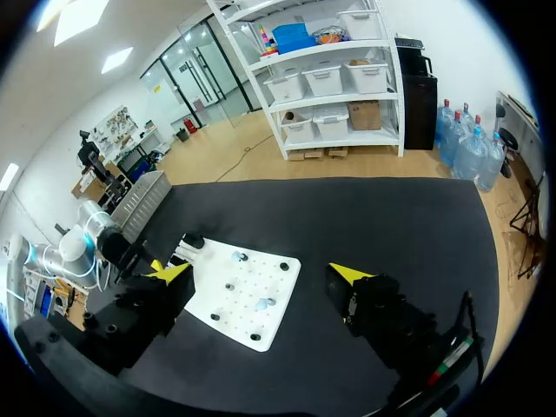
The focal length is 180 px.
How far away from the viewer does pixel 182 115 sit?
13.228ft

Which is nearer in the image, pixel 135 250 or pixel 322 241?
pixel 322 241

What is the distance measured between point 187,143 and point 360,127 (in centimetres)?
354.4

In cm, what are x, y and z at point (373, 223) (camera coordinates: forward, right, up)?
(27.1, 17.8, -3.5)

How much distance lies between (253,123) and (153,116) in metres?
3.111

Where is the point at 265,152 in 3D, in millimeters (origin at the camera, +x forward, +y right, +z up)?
(2096, -18, 588)

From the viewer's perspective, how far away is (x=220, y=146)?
277.6cm

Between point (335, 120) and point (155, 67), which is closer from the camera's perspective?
point (335, 120)

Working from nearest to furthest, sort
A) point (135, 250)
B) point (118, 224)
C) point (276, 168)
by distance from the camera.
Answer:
point (135, 250) → point (118, 224) → point (276, 168)

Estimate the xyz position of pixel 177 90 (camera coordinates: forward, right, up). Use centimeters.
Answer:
(347.0, -216.4, 272.1)

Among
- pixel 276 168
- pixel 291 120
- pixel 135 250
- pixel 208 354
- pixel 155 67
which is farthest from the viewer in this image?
pixel 155 67

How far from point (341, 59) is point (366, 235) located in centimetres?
175.0

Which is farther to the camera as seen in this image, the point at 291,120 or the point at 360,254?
the point at 291,120

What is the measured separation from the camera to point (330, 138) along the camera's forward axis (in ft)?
4.868

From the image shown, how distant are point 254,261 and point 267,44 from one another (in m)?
1.652

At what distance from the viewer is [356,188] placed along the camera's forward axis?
1.092 feet

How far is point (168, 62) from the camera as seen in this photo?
287.6 cm

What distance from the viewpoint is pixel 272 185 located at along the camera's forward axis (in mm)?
439

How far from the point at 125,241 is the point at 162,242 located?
0.149m

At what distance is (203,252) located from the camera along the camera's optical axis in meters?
0.366

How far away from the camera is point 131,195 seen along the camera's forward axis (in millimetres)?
679

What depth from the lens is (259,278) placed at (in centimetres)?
28.3

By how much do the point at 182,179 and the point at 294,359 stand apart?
8.975 ft
